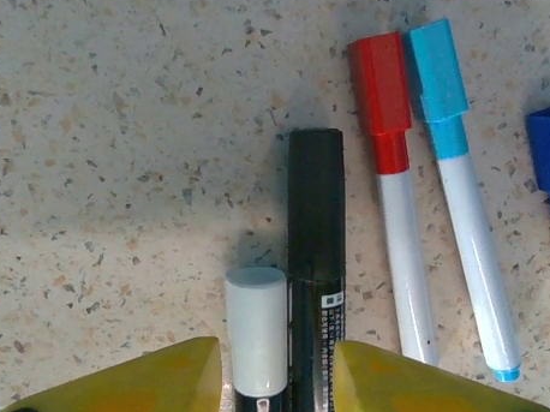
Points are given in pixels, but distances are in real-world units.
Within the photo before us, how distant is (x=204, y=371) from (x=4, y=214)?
7.5 cm

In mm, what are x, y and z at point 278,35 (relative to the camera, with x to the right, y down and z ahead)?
(1, -44, 119)

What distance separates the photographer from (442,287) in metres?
0.141

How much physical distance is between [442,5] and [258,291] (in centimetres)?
9.0

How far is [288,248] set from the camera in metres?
0.123

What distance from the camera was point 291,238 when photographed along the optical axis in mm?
121

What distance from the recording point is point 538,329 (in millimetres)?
149

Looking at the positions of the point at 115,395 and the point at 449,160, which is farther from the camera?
the point at 449,160

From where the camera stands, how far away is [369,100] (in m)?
0.117

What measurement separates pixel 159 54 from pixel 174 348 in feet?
0.236

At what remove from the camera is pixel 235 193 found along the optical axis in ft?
0.413

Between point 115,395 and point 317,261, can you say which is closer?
point 115,395

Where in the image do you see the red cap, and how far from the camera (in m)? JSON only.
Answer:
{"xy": [381, 97], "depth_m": 0.115}

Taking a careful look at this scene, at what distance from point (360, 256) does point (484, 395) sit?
68 mm

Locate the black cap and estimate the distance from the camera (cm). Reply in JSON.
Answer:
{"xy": [315, 193], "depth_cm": 11.6}

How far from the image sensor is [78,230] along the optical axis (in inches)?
4.78

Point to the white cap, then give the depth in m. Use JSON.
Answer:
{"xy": [256, 320], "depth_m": 0.120}

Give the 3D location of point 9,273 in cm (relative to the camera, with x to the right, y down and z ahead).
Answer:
(-6.9, 1.8, 12.1)

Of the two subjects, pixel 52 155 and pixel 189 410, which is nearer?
pixel 189 410

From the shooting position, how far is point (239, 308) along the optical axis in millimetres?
120
